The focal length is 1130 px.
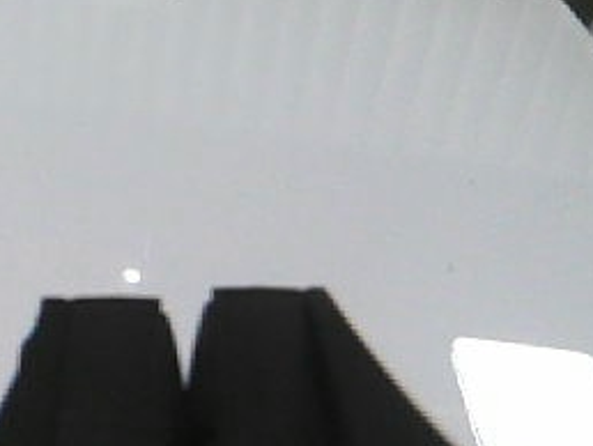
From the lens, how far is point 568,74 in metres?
0.77

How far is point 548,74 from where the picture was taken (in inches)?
30.01

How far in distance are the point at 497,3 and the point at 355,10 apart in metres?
0.13

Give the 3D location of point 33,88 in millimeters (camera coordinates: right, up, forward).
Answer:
(-144, 72, 607)

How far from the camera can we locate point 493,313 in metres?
0.52

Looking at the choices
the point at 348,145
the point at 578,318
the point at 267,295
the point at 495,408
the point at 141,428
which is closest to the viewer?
the point at 141,428

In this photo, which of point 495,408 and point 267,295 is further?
point 495,408

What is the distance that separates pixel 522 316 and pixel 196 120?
7.90 inches

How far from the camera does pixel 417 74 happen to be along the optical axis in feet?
2.37

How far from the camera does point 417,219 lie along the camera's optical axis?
1.876ft

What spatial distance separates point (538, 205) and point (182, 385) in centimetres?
52.2

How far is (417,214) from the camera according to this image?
0.57 meters

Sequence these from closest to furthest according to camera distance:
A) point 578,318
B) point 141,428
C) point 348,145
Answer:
point 141,428 → point 578,318 → point 348,145

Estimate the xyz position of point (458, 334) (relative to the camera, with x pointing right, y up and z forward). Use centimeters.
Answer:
(6.7, -4.5, 49.7)

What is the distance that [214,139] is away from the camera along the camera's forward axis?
59.9 centimetres

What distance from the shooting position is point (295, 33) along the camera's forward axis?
29.16 inches

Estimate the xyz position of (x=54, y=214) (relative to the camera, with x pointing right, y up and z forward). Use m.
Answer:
(-0.109, 0.003, 0.508)

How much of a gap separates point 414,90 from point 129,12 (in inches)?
7.42

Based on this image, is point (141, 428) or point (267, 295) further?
point (267, 295)

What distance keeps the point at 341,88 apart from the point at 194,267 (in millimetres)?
222

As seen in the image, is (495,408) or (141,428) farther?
(495,408)

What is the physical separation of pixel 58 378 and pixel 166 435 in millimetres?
12

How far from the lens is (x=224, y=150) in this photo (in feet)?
1.94
